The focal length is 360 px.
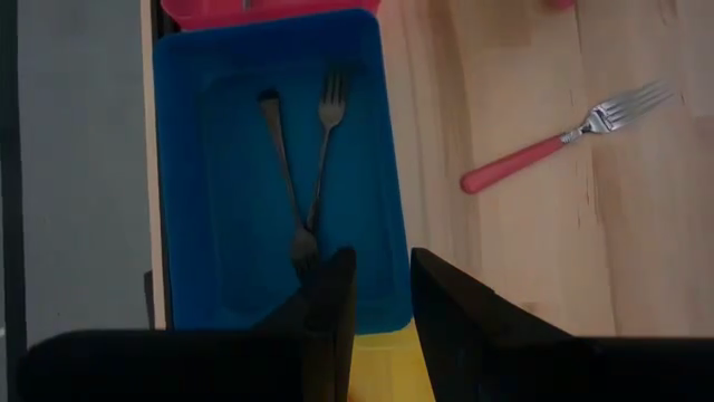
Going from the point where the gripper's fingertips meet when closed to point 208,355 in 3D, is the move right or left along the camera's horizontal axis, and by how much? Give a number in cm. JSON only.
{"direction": "left", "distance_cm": 2.5}

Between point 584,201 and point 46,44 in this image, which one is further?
point 46,44

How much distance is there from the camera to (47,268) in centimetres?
120.4

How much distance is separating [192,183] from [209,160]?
36 mm

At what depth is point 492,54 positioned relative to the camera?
343 millimetres

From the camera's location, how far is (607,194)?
33.1 cm

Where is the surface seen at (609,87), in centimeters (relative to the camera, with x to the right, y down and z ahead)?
(23.5, -11.0, 33.7)

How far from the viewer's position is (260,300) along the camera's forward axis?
0.337 metres

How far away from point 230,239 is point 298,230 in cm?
6.7

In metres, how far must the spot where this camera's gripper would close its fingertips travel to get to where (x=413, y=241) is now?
0.231

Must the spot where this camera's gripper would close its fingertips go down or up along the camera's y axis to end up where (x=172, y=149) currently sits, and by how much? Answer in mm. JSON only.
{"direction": "up", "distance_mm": 65}

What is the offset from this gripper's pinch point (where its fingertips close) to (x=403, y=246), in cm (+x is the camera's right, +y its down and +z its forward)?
(2.5, 1.4, 18.1)

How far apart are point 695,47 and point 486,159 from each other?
22.1 cm

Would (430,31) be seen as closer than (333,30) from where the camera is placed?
No

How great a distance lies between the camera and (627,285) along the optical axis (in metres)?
0.326

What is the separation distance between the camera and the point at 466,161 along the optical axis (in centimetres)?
33.9

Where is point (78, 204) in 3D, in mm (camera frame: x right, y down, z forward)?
(-953, 1, 1211)

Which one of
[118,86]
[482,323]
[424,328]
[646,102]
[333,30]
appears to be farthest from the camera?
[118,86]

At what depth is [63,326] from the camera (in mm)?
1190

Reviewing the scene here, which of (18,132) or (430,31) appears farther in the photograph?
(18,132)

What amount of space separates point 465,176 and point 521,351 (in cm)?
29.7

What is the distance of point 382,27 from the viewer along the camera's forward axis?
1.148 ft

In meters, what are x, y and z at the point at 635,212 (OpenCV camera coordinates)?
(0.254, 0.007, 0.329)

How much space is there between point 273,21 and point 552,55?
0.258 m

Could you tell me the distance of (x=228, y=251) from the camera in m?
0.341

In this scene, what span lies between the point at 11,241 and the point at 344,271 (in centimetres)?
163.8

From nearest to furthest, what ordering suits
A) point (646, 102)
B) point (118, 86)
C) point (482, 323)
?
point (482, 323) < point (646, 102) < point (118, 86)
